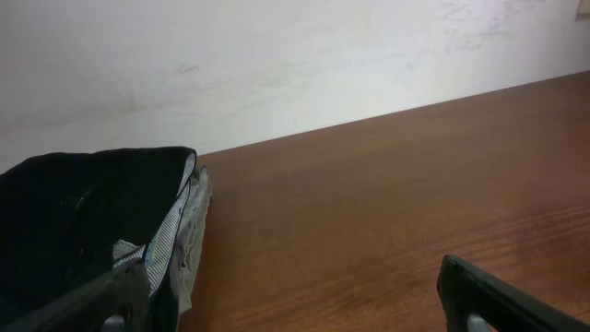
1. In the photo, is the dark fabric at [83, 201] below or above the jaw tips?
above
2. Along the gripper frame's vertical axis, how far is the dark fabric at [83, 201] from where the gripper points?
down: 4 in
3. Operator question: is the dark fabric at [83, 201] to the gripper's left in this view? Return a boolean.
true
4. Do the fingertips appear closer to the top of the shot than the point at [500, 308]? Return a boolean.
true
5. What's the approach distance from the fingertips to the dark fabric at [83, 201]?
around 8 in
